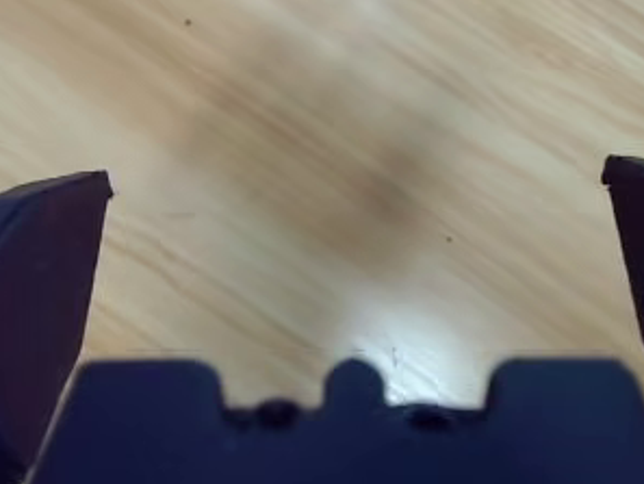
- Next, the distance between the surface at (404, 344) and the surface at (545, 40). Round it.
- Roughly 6 inches
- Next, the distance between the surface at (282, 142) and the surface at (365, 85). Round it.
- Roughly 2 inches
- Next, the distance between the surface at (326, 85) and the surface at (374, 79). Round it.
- Roughly 1 inch
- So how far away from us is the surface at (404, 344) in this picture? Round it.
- Roughly 12 inches
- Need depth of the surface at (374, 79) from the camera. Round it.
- Roughly 12 inches
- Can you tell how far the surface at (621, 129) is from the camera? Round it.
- Roughly 12 inches
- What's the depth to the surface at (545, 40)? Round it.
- Roughly 12 inches
